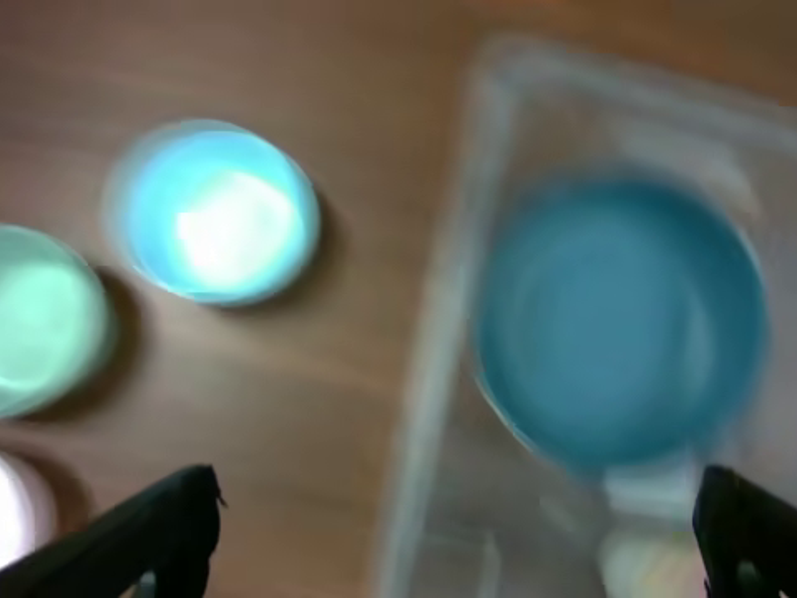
Side of the gripper the green bowl at pixel column 4, row 318 is on (as seen in the image): left
Since the green bowl at pixel column 4, row 318 won't move, the light blue bowl at pixel column 213, row 211 must go to the left in the image to meet it.
the on-screen vertical direction for getting the green bowl at pixel column 4, row 318 to the light blue bowl at pixel column 213, row 211 is up
